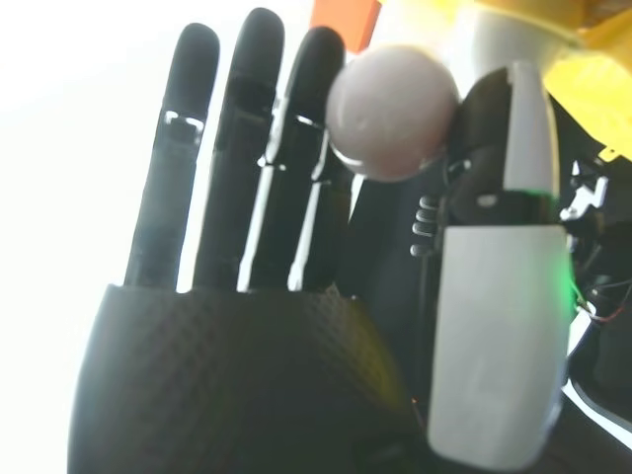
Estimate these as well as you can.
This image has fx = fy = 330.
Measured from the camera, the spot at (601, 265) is 0.51 metres away.
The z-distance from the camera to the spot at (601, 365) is 0.64 metres.
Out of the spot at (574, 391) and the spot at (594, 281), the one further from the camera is the spot at (574, 391).
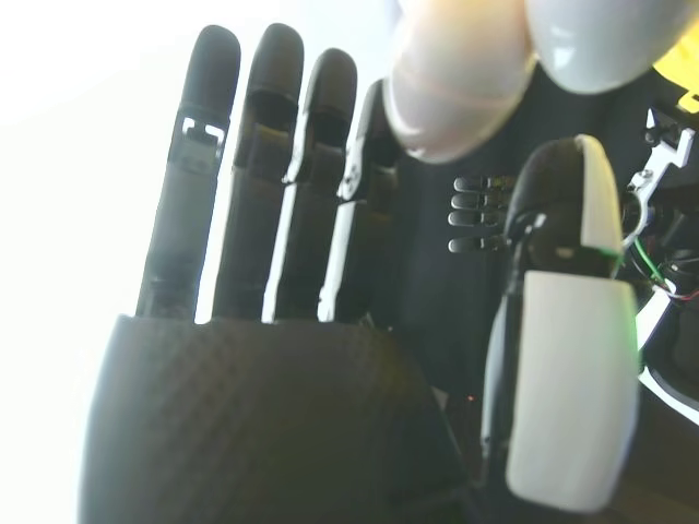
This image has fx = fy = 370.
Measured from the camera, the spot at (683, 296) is 0.52 metres away.
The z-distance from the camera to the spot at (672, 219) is 0.43 metres.
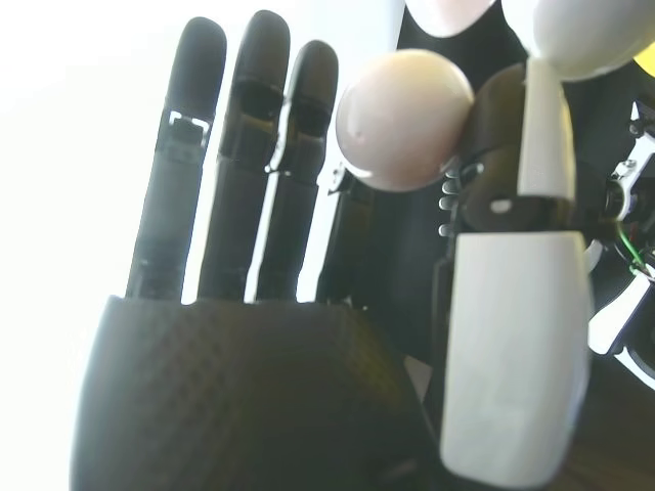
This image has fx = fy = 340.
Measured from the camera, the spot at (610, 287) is 0.58 metres away.
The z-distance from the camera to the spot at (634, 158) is 0.39 metres.
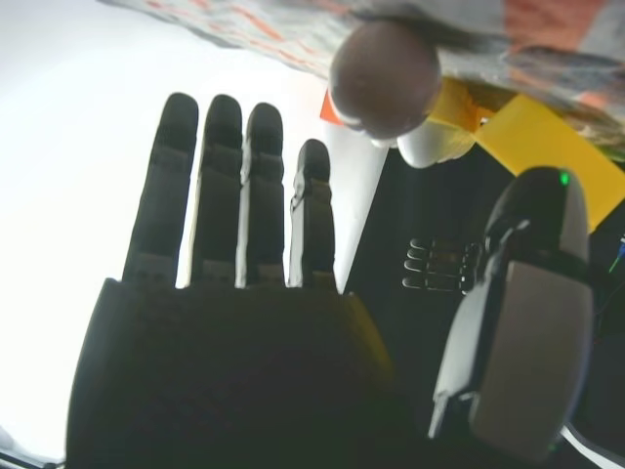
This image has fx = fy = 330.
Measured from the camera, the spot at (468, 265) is 0.59 metres away.
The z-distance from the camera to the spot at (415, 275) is 0.60 metres.
